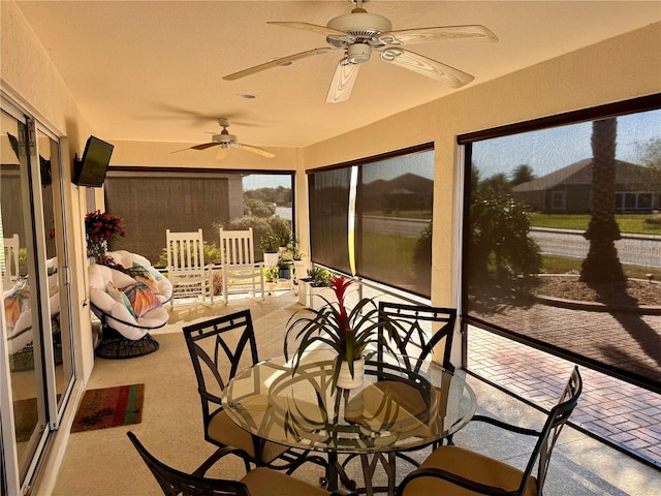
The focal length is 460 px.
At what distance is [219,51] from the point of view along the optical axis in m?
2.61

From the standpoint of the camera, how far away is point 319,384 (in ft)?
7.97

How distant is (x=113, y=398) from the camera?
12.0 ft

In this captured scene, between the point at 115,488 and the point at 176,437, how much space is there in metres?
0.58

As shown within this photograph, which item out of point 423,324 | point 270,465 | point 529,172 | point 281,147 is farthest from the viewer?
point 281,147

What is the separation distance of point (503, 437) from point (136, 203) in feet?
19.1

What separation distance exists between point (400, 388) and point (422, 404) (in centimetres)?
23

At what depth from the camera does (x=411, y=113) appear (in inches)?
169

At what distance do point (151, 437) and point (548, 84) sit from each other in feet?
11.3

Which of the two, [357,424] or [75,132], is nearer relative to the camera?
[357,424]

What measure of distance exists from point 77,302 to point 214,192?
12.5 ft

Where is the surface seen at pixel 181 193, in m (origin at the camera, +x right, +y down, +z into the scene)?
(-2.28, -0.83, 7.01)

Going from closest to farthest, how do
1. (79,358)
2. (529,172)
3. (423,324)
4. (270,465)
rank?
(270,465) → (529,172) → (79,358) → (423,324)

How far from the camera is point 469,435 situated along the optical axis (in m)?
3.02

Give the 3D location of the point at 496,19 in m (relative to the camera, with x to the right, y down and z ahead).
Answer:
(0.80, -1.10, 2.20)

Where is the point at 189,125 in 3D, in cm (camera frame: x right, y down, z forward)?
(-155, -135, 504)

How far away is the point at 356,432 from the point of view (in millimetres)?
1919

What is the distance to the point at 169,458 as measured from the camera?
2805mm

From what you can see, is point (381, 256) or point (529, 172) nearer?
point (529, 172)

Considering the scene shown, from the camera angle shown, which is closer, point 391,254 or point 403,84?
point 403,84

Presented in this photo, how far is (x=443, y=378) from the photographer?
2574mm

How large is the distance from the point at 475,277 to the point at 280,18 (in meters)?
2.50

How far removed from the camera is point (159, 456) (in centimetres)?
283
